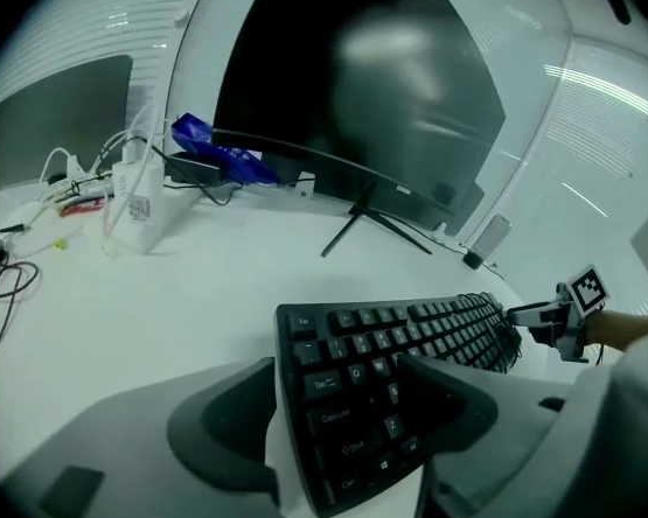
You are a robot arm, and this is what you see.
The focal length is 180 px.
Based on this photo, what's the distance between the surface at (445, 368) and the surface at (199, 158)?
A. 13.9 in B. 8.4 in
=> A. 13.9 in
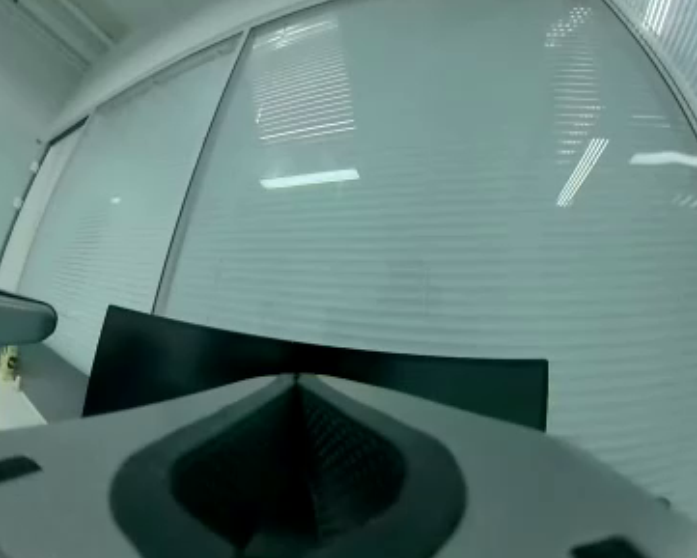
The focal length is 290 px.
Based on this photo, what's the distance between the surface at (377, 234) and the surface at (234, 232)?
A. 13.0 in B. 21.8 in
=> A. 13.0 in
